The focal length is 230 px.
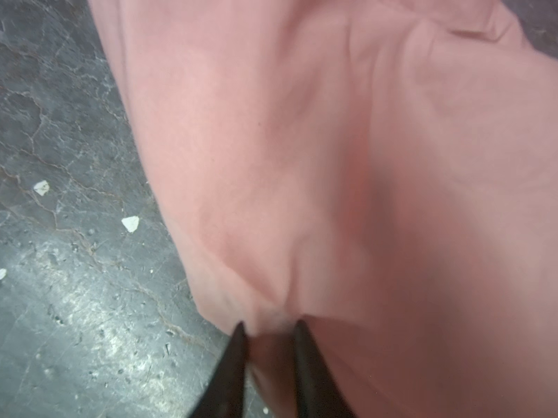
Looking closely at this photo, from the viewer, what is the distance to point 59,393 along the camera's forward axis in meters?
0.115

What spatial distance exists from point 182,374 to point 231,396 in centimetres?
8.9

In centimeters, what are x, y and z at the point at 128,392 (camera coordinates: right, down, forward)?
(-8.0, 9.1, 12.2)

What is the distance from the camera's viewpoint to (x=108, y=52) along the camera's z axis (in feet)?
0.433

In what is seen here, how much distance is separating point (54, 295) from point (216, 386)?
114 mm

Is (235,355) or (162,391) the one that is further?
(162,391)

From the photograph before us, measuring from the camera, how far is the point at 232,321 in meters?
0.124

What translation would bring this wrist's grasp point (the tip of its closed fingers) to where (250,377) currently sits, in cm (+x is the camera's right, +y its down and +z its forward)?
(-0.7, 2.4, 1.3)

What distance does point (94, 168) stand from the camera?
127 millimetres

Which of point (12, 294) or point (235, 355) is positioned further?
point (12, 294)

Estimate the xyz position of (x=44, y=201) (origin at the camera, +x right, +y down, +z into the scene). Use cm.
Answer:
(-12.7, -0.4, 12.0)

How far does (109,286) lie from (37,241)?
43mm

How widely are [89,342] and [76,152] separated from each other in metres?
0.097

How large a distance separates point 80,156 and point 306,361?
0.491 feet

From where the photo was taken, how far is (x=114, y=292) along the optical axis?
0.125 meters

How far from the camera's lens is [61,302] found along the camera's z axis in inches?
4.65

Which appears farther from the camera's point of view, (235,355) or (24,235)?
(24,235)

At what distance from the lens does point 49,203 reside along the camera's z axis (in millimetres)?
120

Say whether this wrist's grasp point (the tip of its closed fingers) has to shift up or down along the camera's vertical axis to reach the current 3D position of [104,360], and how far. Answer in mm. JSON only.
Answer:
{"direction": "down", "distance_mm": 27}

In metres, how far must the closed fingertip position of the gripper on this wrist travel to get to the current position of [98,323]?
0.094

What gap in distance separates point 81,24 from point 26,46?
0.031m

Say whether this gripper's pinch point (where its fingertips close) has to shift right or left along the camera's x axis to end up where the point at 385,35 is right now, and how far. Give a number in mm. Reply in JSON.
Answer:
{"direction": "right", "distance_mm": 75}

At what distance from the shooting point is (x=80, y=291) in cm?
12.1

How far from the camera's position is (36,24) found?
0.126 metres

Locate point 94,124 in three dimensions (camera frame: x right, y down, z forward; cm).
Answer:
(-10.7, -4.6, 12.9)
